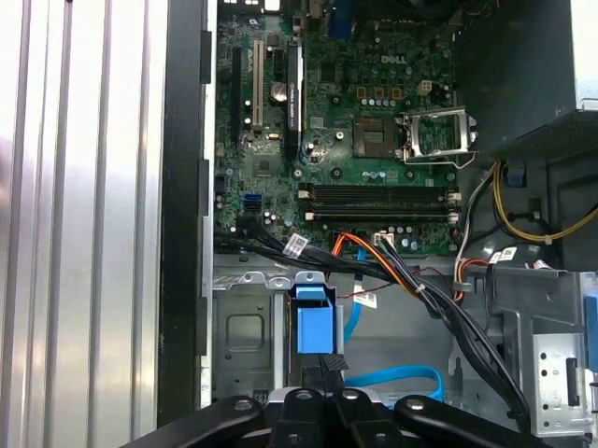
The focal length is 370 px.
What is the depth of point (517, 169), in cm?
39.2
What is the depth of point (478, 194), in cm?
37.0
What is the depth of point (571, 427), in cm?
22.0
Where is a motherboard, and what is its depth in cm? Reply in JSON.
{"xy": [316, 92], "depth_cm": 37.3}
